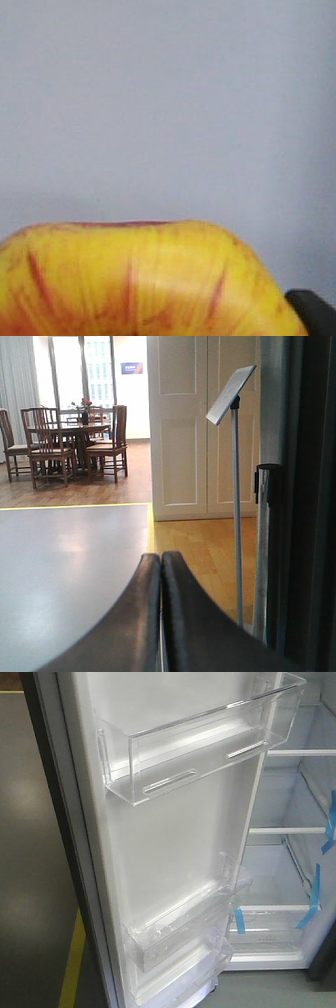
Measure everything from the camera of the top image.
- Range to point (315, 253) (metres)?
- 0.183 metres
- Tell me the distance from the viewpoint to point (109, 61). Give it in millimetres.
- 173 millimetres
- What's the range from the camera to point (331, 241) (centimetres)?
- 18.2 centimetres
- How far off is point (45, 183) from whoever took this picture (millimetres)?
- 181 millimetres
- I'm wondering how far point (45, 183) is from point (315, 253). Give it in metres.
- 0.083 metres
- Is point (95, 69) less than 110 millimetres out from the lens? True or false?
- false
